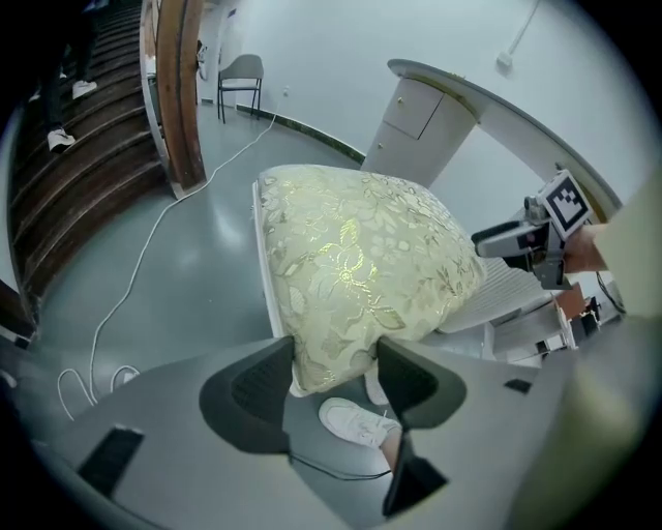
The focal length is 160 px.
### What distance separates the cushion at (x=362, y=248) from the surface at (x=354, y=342)? Answer in mm. Just the number.
74

### Checking: how far is the surface at (x=386, y=267) from my camera right now? Answer in mm. Just the number.
129

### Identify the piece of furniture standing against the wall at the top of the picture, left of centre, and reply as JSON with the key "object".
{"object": "chair"}

### If I'm looking through this camera, how far away is the cushion at (x=362, y=248)? Answer in mm. Just the number.
131

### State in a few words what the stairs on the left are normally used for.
Walking between floors

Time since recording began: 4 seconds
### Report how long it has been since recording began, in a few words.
4 seconds

### Which of the two, the surface at (x=369, y=246) or the surface at (x=326, y=361), is further from the camera?
surface at (x=369, y=246)

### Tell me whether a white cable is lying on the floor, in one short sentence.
Yes, a white cable runs across the floor.

